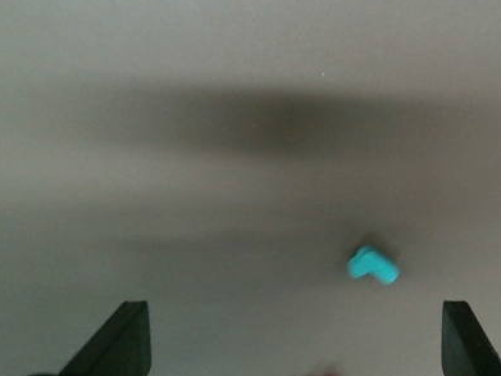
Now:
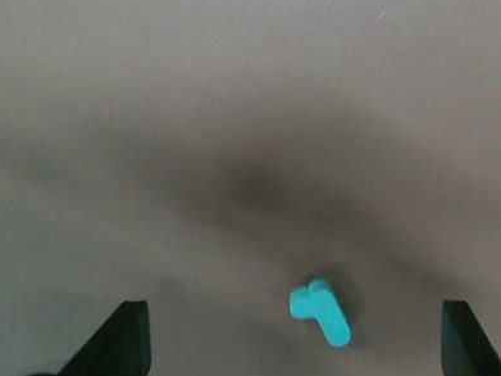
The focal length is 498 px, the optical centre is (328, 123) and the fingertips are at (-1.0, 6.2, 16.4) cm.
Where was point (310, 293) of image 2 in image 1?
[362, 258]
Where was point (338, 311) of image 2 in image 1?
[388, 262]
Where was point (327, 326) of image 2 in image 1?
[382, 273]
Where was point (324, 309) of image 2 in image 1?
[375, 264]
